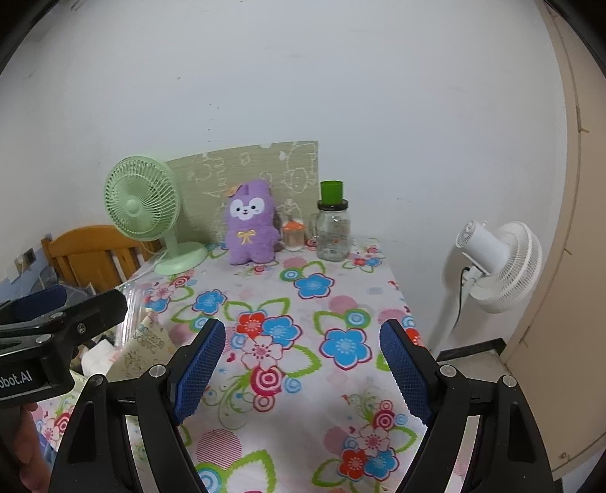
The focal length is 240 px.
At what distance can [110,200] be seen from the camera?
0.422 m

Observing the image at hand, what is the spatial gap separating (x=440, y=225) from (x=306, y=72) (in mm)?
600

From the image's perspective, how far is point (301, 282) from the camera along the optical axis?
49.7cm

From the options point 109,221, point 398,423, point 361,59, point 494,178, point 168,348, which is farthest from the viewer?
point 109,221

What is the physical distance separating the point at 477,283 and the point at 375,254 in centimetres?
34.4

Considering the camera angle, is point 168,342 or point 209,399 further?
point 168,342

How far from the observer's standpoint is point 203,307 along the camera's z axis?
43.6 cm

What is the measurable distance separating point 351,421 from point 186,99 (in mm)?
809

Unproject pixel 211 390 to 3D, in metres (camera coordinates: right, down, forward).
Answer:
(-0.128, 0.198, 0.267)

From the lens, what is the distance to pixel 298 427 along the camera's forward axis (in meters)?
0.220

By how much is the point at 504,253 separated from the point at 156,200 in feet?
2.923

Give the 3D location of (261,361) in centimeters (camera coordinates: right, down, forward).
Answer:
(-6.1, 16.9, 31.7)

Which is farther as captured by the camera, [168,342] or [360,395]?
[168,342]

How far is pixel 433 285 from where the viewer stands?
0.761 m

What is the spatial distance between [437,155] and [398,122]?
0.153 m

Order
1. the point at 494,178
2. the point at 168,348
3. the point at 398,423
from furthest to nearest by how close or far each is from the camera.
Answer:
the point at 494,178, the point at 168,348, the point at 398,423

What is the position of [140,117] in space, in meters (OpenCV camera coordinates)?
(-0.514, -0.423, 0.539)

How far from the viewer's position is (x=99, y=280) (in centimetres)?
78.5

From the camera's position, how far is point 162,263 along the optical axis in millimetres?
578

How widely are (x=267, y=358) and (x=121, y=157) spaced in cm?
79.6

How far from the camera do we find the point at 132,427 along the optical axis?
7.34 inches

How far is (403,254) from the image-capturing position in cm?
71.5

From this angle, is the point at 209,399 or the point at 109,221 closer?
the point at 209,399
